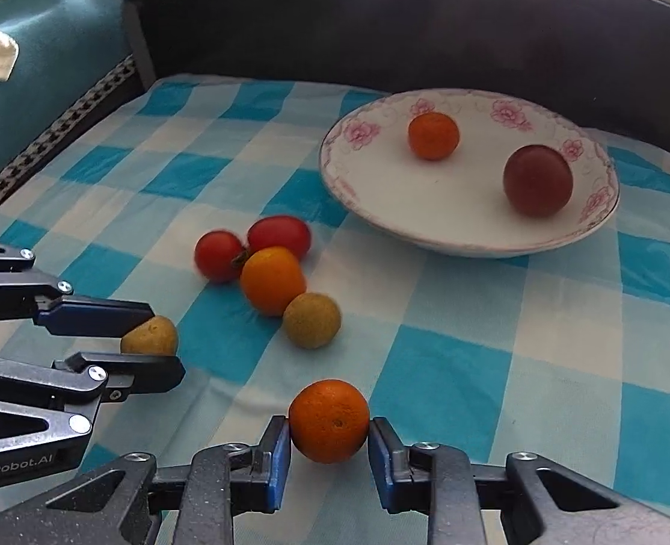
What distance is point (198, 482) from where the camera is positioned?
0.077 m

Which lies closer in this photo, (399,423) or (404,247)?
(399,423)

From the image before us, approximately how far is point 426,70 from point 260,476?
1.127ft

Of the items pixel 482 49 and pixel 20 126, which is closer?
pixel 482 49

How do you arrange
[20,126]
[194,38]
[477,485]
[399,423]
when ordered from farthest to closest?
1. [194,38]
2. [20,126]
3. [399,423]
4. [477,485]

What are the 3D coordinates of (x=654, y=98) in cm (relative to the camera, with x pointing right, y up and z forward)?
(24.7, 14.3, 26.3)

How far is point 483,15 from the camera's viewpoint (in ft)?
0.934

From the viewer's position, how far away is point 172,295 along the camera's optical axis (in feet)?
0.794

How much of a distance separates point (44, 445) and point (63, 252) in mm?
221

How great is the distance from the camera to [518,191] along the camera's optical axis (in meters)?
0.235

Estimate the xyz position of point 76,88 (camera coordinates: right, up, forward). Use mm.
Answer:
(-271, 203, 388)

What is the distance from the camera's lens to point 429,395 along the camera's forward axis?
0.595 ft

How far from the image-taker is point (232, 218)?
0.932 feet

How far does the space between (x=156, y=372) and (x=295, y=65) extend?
12.77 inches

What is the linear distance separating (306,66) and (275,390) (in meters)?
0.312

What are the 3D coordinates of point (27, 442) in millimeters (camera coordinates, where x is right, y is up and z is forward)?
(-88, -46, 98)

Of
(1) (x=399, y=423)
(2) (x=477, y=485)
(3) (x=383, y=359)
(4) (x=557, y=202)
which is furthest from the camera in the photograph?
(4) (x=557, y=202)

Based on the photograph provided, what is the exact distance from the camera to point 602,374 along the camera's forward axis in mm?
174

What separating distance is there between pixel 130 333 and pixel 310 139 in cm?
21.6

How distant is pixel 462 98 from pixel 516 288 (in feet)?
0.554

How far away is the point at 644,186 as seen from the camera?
0.261m

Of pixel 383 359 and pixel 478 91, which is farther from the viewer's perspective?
pixel 478 91

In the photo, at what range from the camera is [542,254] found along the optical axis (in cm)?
23.1
